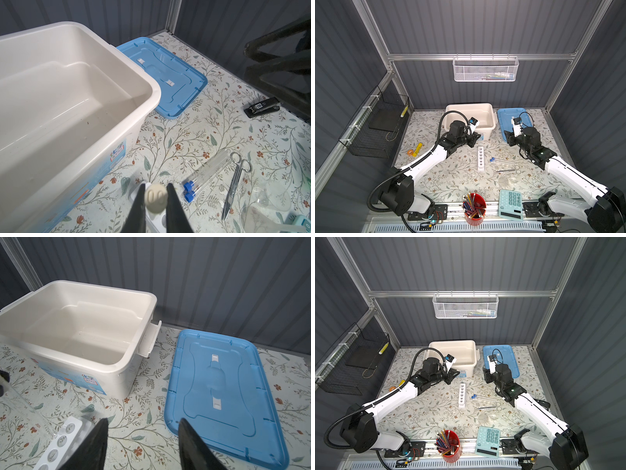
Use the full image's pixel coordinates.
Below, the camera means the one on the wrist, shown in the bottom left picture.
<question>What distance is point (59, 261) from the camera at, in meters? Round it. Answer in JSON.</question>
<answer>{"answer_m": 0.50}</answer>
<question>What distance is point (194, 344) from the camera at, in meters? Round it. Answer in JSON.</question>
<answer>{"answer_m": 0.46}</answer>
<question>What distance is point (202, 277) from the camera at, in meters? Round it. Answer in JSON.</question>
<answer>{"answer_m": 0.41}</answer>
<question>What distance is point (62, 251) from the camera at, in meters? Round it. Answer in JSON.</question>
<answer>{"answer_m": 0.46}</answer>
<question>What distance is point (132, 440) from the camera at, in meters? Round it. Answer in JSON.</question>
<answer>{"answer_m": 0.28}</answer>
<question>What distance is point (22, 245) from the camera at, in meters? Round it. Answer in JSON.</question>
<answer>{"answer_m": 0.49}</answer>
